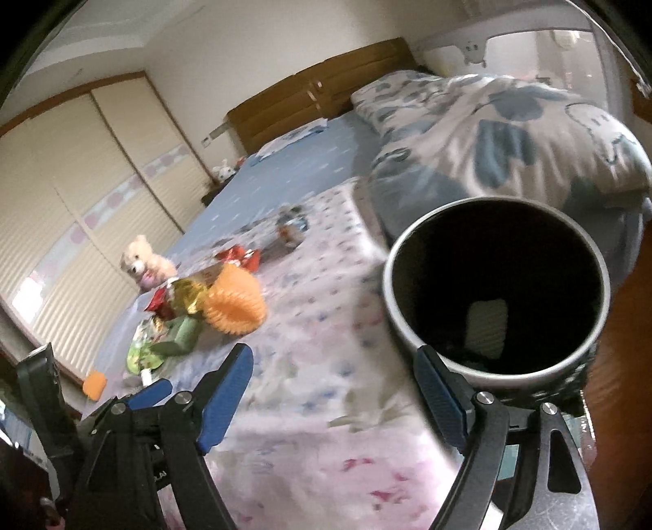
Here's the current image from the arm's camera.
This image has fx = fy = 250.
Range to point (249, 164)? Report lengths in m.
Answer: Approx. 1.859 m.
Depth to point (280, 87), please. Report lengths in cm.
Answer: Approx. 171.2 cm.
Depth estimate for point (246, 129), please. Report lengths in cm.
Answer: Approx. 197.0 cm.
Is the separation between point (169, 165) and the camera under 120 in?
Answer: Yes.
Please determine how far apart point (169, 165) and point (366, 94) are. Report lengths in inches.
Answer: Approx. 73.4 in.
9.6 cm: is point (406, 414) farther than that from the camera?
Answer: Yes.
